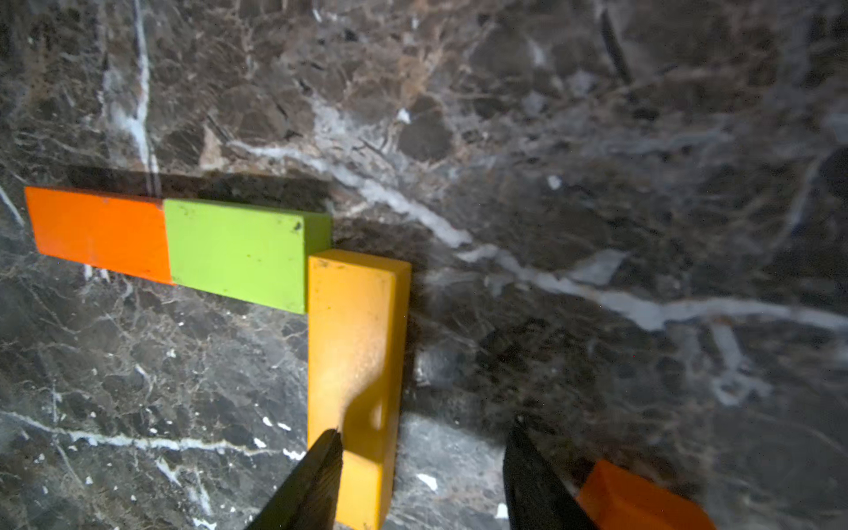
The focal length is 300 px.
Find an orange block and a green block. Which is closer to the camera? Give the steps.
Orange block: at (104, 230), depth ≈ 11.9 cm
Green block: at (240, 249), depth ≈ 9.7 cm
Compare the depths: 9.7 < 11.9
Closer to the camera: green block
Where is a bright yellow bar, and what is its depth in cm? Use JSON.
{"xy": [357, 284], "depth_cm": 8.6}
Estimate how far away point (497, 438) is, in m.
0.097
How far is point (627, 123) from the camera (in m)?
0.072
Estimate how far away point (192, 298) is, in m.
0.132
